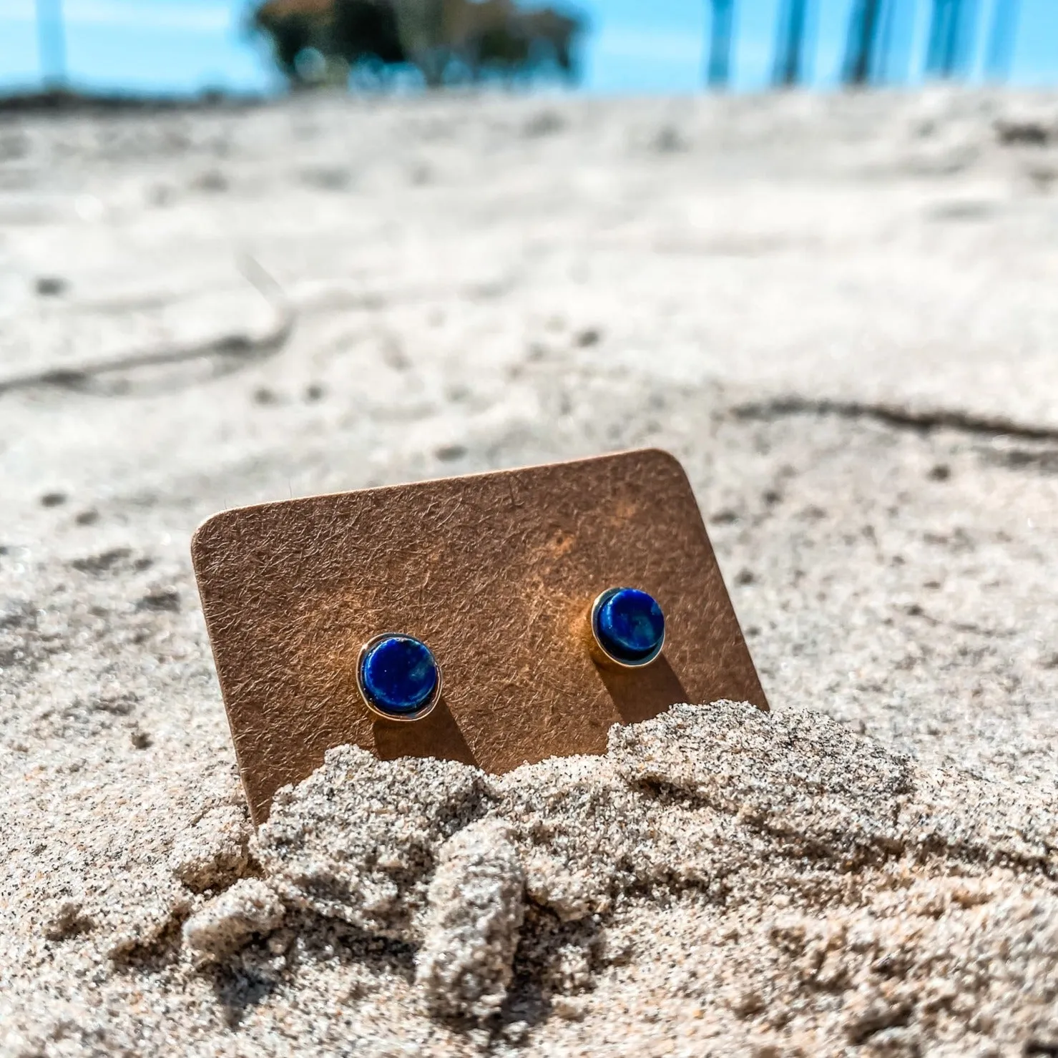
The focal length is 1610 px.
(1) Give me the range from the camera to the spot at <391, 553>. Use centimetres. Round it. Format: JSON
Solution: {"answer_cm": 15}
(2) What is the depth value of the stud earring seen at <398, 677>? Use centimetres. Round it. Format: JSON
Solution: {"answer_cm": 14}
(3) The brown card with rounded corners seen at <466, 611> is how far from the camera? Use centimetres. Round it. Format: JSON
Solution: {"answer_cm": 15}
